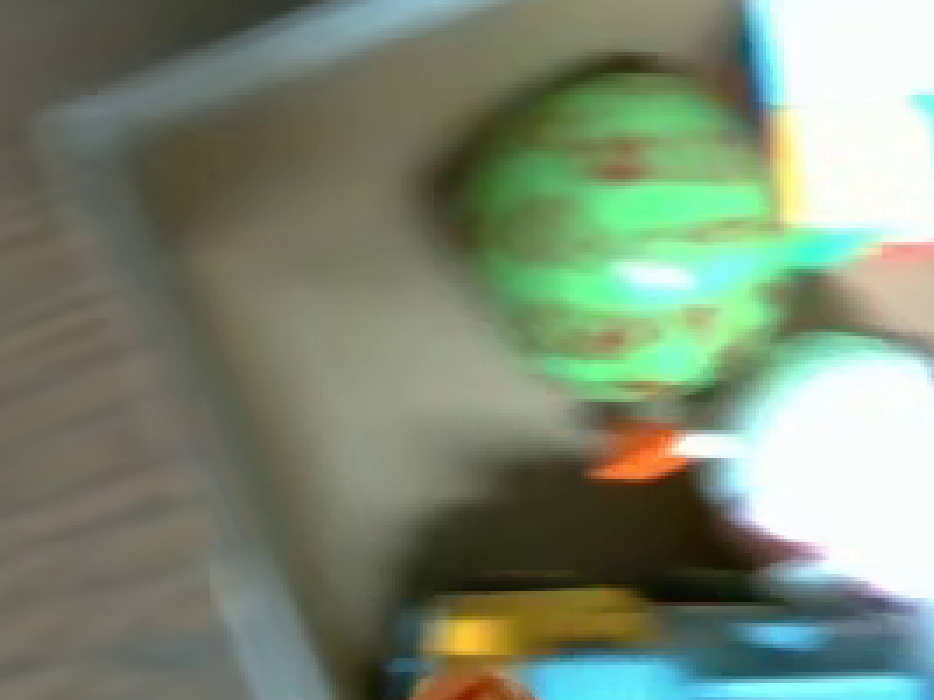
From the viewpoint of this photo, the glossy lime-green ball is 219 mm away.
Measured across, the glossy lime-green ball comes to 60 mm.
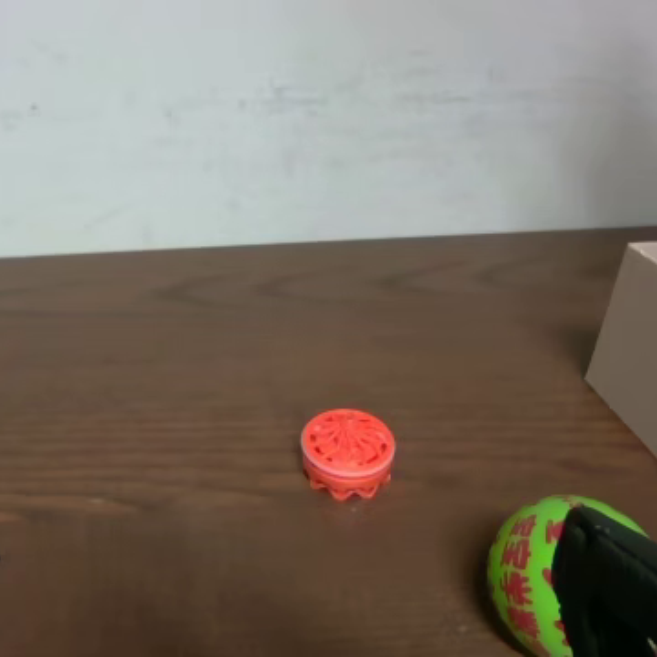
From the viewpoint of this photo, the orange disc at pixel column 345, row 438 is 332 mm away.
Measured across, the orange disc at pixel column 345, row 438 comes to 49 mm.
